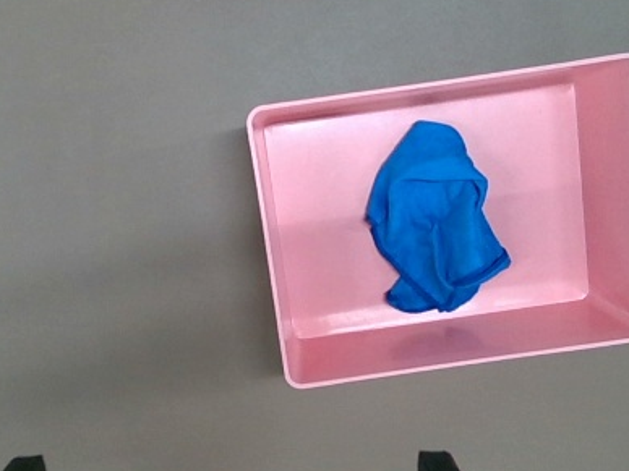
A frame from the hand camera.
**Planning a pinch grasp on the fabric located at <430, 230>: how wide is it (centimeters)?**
about 10.6 cm

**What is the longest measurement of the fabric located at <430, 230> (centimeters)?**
about 17.1 cm

